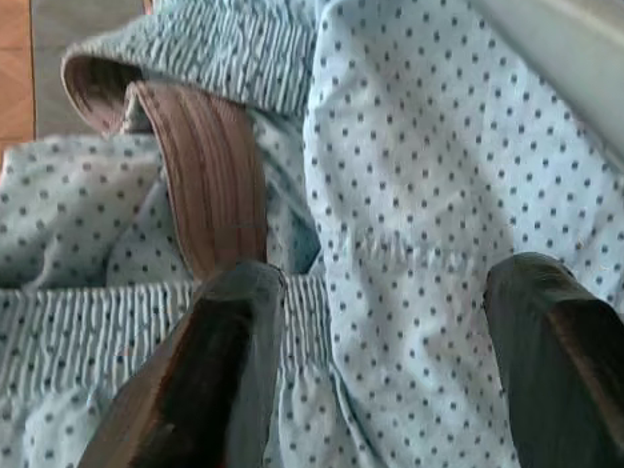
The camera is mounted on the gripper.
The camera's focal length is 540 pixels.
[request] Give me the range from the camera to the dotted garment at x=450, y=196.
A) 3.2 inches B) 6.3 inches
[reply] B
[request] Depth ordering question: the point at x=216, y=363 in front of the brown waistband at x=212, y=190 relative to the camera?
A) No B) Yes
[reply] B
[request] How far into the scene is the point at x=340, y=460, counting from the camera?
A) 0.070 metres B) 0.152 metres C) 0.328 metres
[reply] B
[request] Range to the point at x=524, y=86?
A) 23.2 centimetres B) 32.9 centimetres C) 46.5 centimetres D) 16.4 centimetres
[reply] D
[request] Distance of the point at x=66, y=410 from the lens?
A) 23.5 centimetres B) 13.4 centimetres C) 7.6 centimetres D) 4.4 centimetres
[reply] B
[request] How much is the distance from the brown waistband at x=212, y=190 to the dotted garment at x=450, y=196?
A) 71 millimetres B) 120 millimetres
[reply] A
